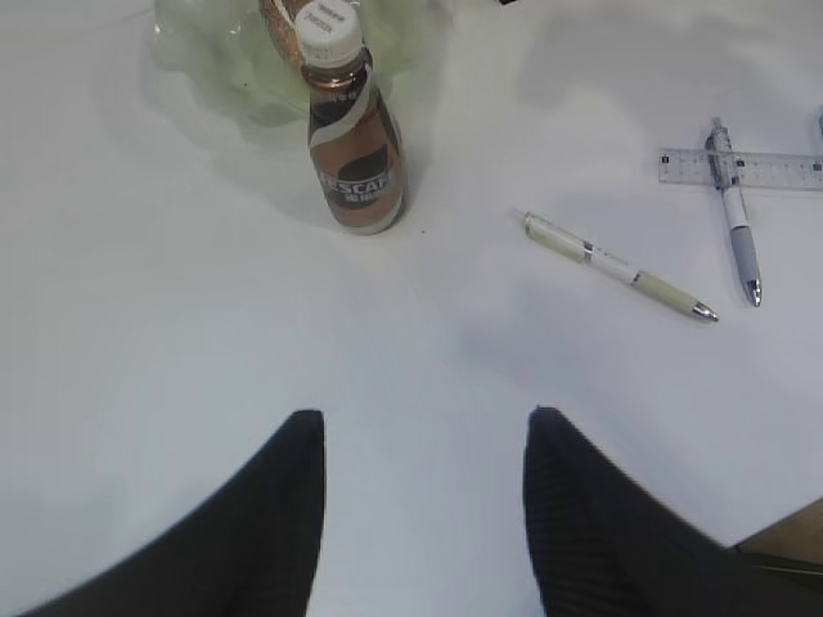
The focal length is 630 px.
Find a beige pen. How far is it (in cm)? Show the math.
Pixel: (556, 238)
Edge pixels: (521, 221), (718, 319)
Size in pixels = √((718 - 521)² + (319 - 221)²) = 220 px
Actual size ≈ 13.7 cm
Distance = focal length · actual size / size in pixels = 630 · 13.7 / 220 = 39.2 cm
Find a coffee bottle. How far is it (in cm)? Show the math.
Pixel: (355, 147)
Edge pixels: (309, 128), (385, 103)
Size in pixels = √((385 - 309)² + (128 - 103)²) = 80 px
Actual size ≈ 4.5 cm
Distance = focal length · actual size / size in pixels = 630 · 4.5 / 80 = 35.4 cm
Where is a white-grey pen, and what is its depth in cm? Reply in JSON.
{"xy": [724, 167], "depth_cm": 43.7}
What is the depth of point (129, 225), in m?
0.465
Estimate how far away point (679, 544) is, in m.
0.075
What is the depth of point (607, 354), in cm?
39.6
